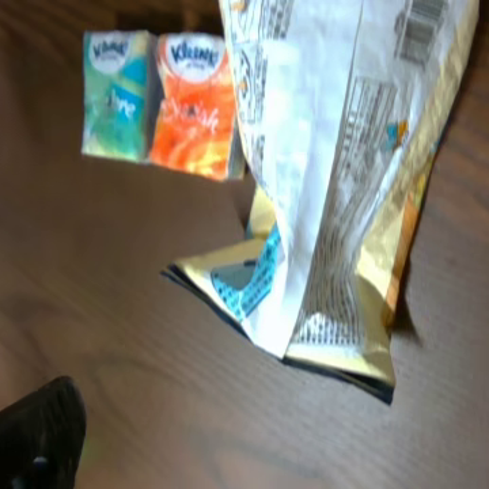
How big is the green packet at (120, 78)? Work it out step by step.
Actual size ≈ 7.1 cm
Edge pixels: (119, 157), (121, 31)
Size in the image = √((121 - 119)² + (157 - 31)²) = 126 px
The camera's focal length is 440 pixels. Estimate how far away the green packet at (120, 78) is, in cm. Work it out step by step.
Depth = focal length · actual size / size in the image = 440 · 7.1 / 126 = 24.8 cm
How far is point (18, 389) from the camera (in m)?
0.400
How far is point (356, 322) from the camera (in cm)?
21.8
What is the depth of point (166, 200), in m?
0.293
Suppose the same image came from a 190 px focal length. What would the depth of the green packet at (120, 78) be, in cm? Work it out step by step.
Depth = focal length · actual size / size in the image = 190 · 7.1 / 126 = 10.7 cm
